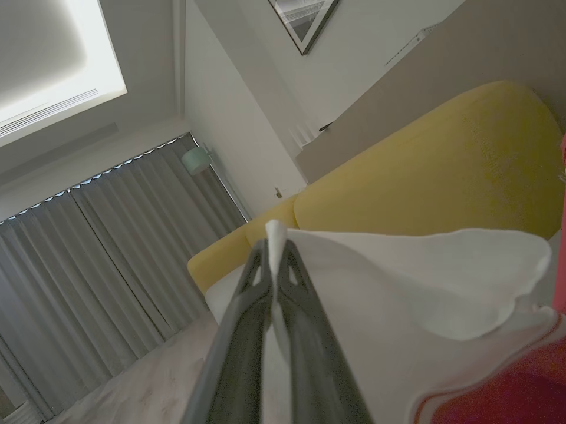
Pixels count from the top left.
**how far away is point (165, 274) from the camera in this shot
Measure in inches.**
127.4 in

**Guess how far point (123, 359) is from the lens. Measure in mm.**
2935 mm

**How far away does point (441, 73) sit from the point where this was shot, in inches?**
36.2 in

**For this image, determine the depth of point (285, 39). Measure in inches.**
70.6 in

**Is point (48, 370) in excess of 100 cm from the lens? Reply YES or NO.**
YES

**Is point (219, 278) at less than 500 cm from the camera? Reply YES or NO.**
YES

